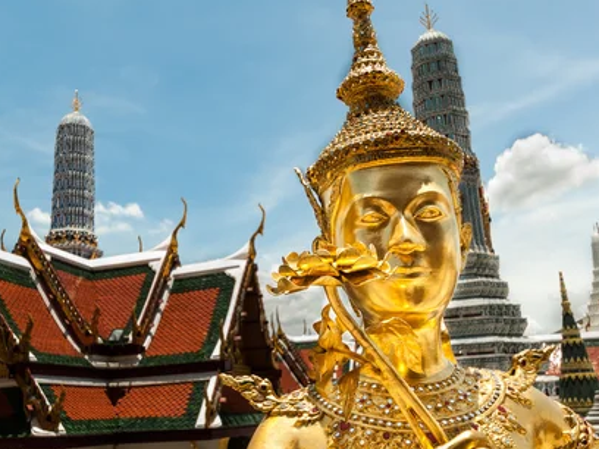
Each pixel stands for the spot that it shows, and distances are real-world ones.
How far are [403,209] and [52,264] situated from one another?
1037 centimetres

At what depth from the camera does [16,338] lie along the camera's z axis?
8.74 metres

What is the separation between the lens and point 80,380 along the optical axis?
9.79 meters

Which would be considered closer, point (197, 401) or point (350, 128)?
point (350, 128)

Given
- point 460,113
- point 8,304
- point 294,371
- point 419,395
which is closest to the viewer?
point 419,395

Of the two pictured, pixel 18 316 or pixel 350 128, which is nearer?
pixel 350 128

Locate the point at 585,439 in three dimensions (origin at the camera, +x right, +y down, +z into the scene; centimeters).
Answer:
(96, 73, 214)

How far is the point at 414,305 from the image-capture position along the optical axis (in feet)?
6.47

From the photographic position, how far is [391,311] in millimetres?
1988

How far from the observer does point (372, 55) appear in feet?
8.19

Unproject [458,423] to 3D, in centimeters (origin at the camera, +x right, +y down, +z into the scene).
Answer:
(49, 62, 194)

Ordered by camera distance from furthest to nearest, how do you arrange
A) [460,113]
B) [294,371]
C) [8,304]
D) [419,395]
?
1. [460,113]
2. [294,371]
3. [8,304]
4. [419,395]

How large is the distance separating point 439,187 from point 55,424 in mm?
7774

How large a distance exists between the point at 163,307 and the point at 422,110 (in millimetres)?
24129

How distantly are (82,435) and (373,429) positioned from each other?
804 centimetres

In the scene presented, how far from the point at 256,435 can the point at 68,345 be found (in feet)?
29.9

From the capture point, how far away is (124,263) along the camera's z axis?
12516mm

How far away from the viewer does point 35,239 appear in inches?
427

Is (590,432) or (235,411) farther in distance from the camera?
(235,411)

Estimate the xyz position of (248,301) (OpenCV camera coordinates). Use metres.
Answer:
(-0.97, 1.48, 11.89)

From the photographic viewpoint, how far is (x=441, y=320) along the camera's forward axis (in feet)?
7.21

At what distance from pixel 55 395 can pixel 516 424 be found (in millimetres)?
8182

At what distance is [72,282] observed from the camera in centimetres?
1188
